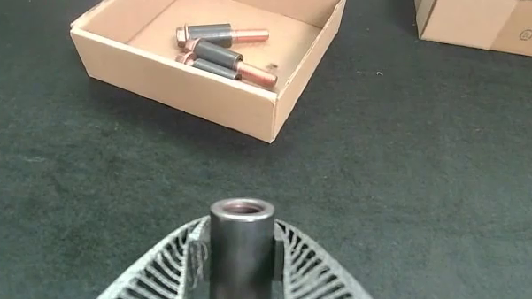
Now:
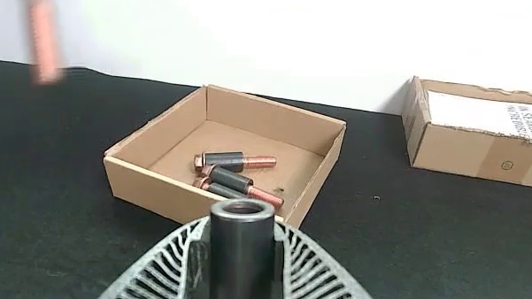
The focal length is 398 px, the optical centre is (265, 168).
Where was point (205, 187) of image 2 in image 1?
[190, 64]
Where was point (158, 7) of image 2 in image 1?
out of view
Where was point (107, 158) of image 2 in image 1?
[75, 32]
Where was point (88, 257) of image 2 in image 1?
[68, 142]
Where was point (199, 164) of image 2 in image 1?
[182, 38]
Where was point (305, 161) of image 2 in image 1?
[301, 34]
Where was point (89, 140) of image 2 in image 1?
[56, 13]
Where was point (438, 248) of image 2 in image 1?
[442, 125]
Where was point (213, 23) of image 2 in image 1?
out of view
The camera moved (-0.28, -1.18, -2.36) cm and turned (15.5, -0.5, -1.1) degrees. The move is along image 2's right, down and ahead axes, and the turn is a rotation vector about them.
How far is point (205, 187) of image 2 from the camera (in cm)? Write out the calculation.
Match in image 1: (190, 64)
Lens distortion: small
Without the rotation = (190, 64) rotated by (-15.5, 0.5, 1.1) degrees = (197, 173)
Parallax in y = 173 - 187 = -14 px
Pixels from centre = 173 - 168 = 5 px
Depth = (focal length × move down - pixels from centre × move ahead) / parallax = (398 × (-1.18) - 5 × (-2.36)) / (-14) = (-469.64 - (-11.8)) / (-14) = -457.84 / (-14) = 32.7 cm
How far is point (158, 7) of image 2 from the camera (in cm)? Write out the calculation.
Match in image 1: out of view, so can't triangulate
Estimated depth ≈ 46.7 cm
